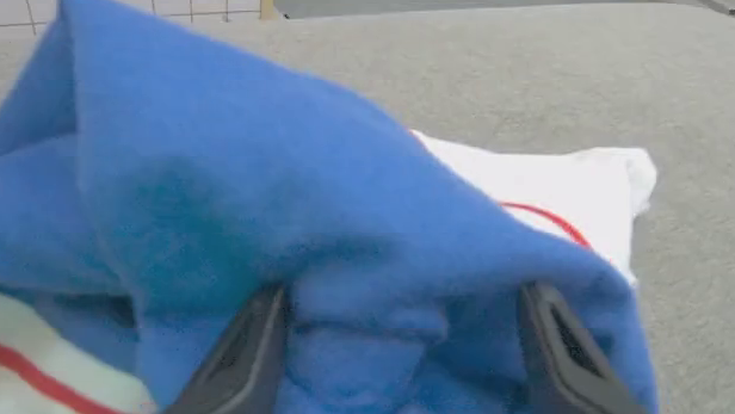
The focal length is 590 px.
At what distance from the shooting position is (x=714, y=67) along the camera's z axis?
0.451m

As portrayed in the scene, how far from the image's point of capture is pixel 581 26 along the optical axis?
1.424 ft

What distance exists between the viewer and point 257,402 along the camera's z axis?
0.282 ft

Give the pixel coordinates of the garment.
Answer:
(284,161)

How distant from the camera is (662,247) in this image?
26.4 centimetres

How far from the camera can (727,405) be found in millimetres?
208

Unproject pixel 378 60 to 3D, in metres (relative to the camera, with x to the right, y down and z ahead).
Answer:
(0.006, -0.077, 0.317)

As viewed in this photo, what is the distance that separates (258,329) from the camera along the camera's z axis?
3.78 inches

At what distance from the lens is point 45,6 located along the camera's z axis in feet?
2.317

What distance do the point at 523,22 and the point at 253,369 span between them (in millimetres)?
378

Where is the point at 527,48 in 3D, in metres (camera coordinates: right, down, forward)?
(0.102, -0.100, 0.381)

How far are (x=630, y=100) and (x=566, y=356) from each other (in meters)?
0.319

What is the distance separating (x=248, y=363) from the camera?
88 millimetres
